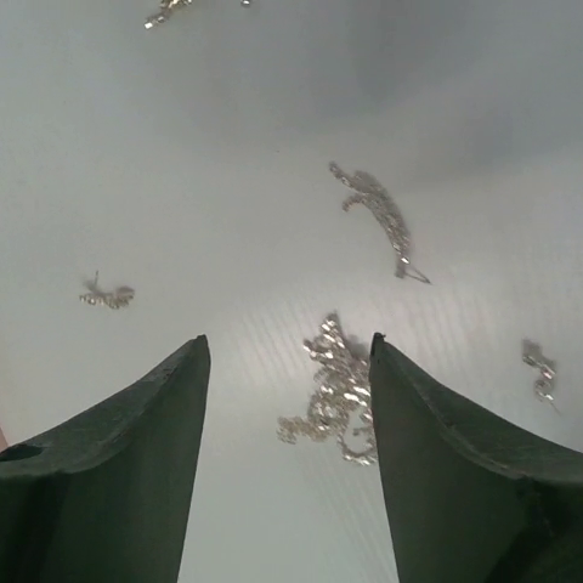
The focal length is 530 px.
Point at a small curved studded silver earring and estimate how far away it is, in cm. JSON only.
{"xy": [115, 298], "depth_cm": 24.6}
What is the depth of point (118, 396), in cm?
10.0
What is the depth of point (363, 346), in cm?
22.0
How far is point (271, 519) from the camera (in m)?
0.282
